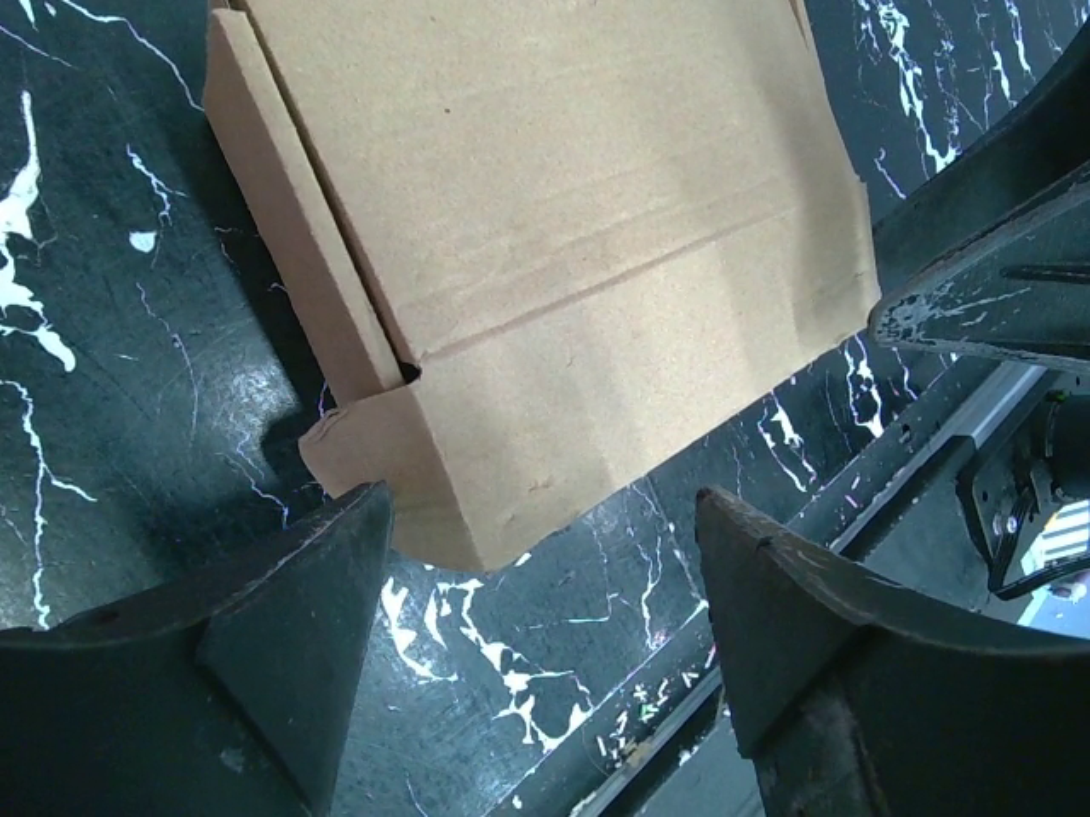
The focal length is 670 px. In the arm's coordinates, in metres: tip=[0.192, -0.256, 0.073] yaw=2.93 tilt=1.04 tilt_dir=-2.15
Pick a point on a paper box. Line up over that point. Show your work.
Paper box: at (545, 256)
Spot straight below the gripper: (526, 499)
Gap right in the image: about 0.003 m
Gap up in the image: about 0.057 m
Image right, in the arm's axes = (cos(yaw), sin(yaw)) = (cos(2.93), sin(2.93)) = (-0.978, 0.210)
Image up, in the arm's axes = (-sin(yaw), cos(yaw)) = (-0.210, -0.978)
Move = gap right * image right + gap up * image up = 0.003 * (-0.978, 0.210) + 0.057 * (-0.210, -0.978) = (-0.015, -0.055) m
Target = tip + move = (0.192, -0.256) + (-0.015, -0.055) = (0.177, -0.311) m
Distance to move = sqrt((-0.015)^2 + (-0.055)^2) = 0.057 m
Lined up to begin with (within 0.02 m)? 0.057 >= 0.02, so no
